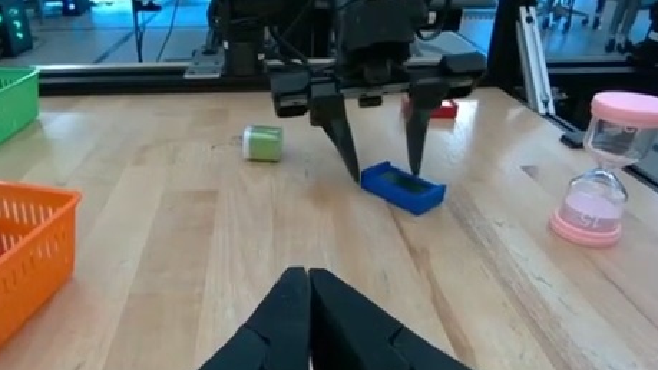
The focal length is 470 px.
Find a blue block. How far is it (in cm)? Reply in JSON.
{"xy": [416, 195], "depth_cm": 35.9}
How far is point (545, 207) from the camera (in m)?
0.368
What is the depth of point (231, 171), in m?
0.435
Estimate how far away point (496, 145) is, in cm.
47.2
